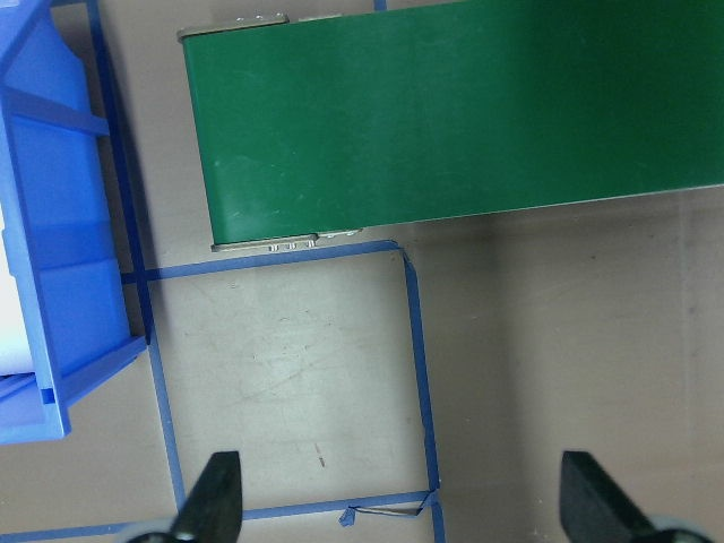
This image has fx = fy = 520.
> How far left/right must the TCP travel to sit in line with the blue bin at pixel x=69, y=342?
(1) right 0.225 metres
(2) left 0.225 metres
(2) left 0.225 metres
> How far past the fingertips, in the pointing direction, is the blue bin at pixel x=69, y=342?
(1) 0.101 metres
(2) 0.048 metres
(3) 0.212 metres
(3) 0.212 metres
